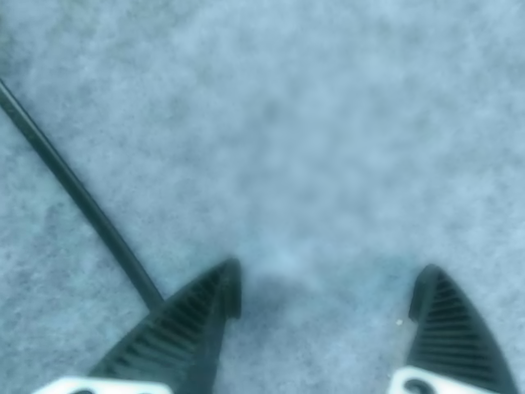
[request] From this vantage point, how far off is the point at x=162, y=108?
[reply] Roughly 0.119 m.
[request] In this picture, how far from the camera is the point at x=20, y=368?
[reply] Somewhere near 0.123 m.
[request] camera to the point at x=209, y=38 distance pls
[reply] 0.118 m from the camera.
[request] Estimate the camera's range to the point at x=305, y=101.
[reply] Maybe 0.118 m.
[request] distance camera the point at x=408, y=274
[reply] Maybe 0.120 m.
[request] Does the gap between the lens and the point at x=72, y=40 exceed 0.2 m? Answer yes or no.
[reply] no
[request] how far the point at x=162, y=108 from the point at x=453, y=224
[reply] Best guess: 0.101 m.
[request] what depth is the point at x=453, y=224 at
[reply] 0.119 m or so.
